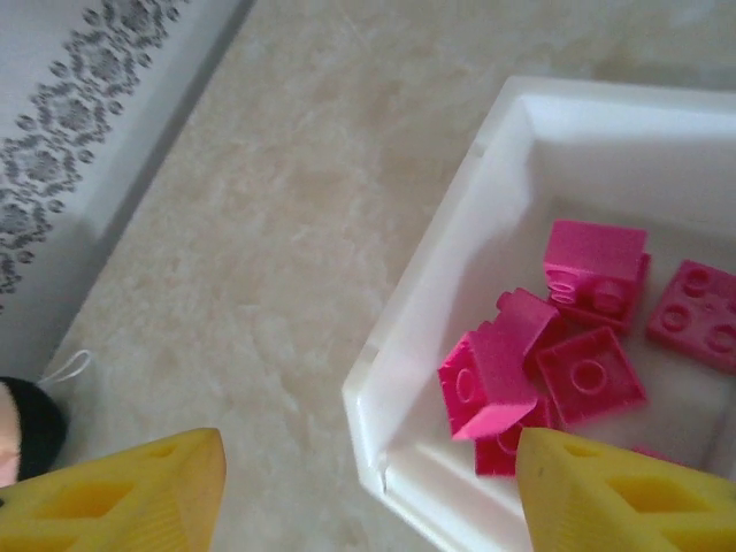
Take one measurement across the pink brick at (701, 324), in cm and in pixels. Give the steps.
True span ≈ 3.4 cm
Endpoints: (688, 356), (725, 272)
Span in the image = sqrt((725 - 688)^2 + (356 - 272)^2) = 92 px
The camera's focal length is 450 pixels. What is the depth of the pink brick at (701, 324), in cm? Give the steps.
Depth = focal length * true span / span in the image = 450 * 3.4 / 92 = 16.6 cm
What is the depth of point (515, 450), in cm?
18.1
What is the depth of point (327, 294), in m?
0.291
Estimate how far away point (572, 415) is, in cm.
17.7
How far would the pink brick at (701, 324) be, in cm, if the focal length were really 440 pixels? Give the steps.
Depth = focal length * true span / span in the image = 440 * 3.4 / 92 = 16.3 cm
